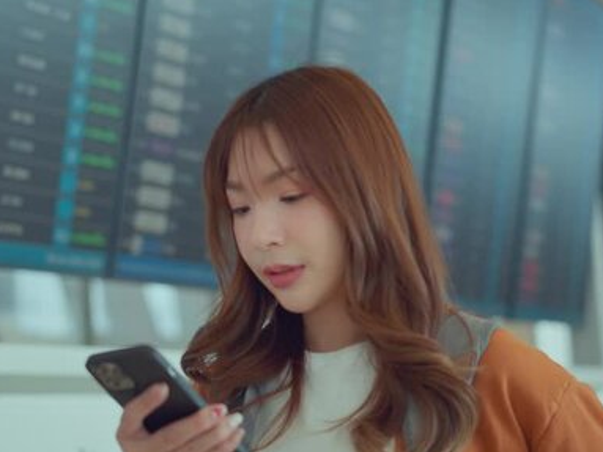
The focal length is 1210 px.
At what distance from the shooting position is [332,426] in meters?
1.50

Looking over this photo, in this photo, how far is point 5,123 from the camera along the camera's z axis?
241cm

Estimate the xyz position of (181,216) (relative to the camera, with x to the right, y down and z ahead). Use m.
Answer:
(-0.27, -0.02, 2.79)

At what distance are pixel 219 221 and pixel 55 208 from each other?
96 centimetres

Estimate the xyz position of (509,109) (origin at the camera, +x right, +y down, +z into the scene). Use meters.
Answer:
(0.70, -0.39, 4.08)

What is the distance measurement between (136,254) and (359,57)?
1.01 m

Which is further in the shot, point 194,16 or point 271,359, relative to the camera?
point 194,16

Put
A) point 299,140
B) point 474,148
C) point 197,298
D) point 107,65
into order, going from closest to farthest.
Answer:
point 299,140 → point 107,65 → point 197,298 → point 474,148

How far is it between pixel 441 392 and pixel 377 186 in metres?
0.26

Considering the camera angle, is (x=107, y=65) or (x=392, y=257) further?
(x=107, y=65)

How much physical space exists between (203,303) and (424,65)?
988 millimetres

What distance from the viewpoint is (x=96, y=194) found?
2.59m

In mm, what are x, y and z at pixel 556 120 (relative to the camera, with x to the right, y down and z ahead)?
(912, -377, 4322)

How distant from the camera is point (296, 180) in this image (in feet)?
4.82

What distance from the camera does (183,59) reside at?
2.81 m

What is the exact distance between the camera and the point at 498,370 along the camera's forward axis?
58.5 inches

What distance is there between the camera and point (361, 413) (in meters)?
1.48

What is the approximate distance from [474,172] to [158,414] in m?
2.74

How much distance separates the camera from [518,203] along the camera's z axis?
4.13 metres

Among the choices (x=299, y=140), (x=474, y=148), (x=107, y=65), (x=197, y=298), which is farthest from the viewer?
(x=474, y=148)

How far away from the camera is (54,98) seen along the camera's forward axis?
2497 millimetres

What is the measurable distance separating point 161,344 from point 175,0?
902mm
